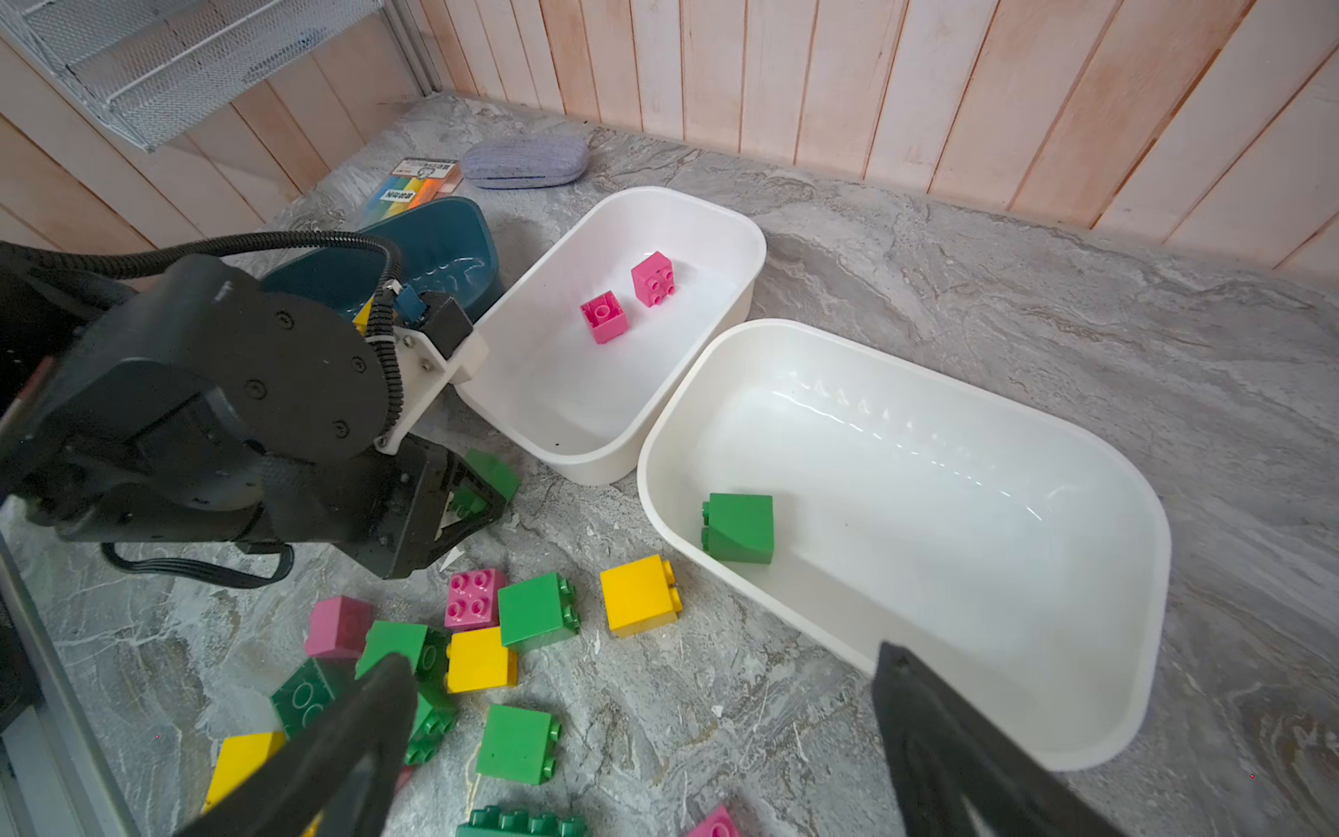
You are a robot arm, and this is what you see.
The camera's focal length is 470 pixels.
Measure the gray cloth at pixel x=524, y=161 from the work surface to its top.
I'd say 35 millimeters.
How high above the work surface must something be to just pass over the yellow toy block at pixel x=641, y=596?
Its top is 32 millimeters up.
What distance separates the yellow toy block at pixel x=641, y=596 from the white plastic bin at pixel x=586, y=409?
It's about 155 millimeters.
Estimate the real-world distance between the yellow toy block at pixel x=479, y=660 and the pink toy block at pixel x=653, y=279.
I get 302 millimeters.
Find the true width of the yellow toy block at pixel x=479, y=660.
Maybe 43 millimeters.
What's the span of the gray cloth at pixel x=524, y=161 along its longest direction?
around 157 millimeters
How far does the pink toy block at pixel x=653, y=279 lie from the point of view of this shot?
Looks like 410 millimeters.
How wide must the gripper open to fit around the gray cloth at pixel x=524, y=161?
Probably around 60 millimeters.
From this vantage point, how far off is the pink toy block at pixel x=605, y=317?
The depth is 400 millimeters.
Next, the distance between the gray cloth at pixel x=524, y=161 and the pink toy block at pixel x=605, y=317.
It comes to 258 millimeters.
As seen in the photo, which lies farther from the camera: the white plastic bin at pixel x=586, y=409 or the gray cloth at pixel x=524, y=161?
It would be the gray cloth.
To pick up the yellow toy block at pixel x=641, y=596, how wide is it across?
42 millimeters wide.
